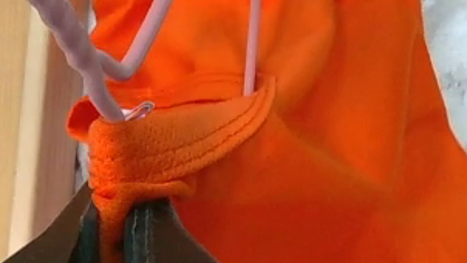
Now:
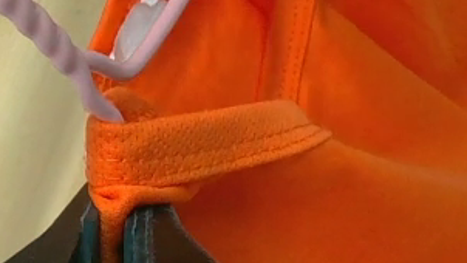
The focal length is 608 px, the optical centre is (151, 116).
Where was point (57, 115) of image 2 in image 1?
out of view
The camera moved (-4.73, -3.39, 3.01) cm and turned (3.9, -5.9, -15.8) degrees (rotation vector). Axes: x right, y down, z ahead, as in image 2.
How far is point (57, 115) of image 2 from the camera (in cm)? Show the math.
Match in image 1: out of view, so can't triangulate
Estimated depth ~ 42.9 cm
